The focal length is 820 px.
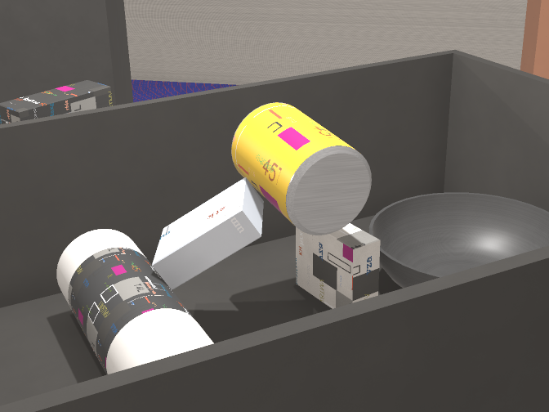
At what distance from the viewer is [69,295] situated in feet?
2.210

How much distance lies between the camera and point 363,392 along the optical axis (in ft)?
1.412

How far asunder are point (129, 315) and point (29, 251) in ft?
0.622

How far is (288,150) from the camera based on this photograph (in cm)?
62.4

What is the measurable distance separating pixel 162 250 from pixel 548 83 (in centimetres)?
38.5

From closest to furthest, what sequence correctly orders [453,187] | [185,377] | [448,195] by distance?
[185,377] < [448,195] < [453,187]

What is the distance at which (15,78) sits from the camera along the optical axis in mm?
2087

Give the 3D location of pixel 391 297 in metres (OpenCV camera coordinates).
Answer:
(0.060, 0.047, 0.423)

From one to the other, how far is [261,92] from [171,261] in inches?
8.59

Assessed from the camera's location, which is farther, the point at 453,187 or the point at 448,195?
the point at 453,187

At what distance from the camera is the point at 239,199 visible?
644 millimetres

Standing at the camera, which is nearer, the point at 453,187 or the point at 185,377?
the point at 185,377

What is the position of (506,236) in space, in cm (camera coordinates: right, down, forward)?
(22.3, 2.9, 80.0)

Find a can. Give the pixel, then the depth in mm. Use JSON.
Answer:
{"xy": [301, 168], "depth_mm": 604}

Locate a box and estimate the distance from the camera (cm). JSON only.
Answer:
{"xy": [209, 234], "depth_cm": 63.2}

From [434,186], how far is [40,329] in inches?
18.10

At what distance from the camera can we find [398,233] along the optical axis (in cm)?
79.7

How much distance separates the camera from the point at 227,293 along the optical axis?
757mm

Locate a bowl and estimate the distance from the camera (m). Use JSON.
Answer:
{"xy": [458, 234], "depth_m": 0.815}

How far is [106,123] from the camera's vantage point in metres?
0.724
